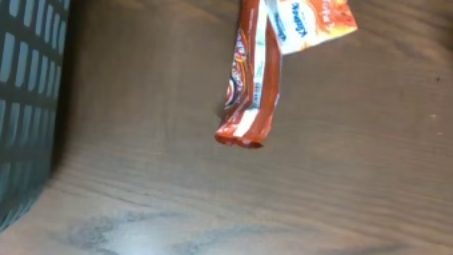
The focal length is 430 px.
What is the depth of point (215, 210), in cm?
40.7
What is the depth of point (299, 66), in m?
0.412
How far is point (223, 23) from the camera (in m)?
0.407
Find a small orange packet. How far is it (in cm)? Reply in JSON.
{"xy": [255, 74], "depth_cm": 37.6}
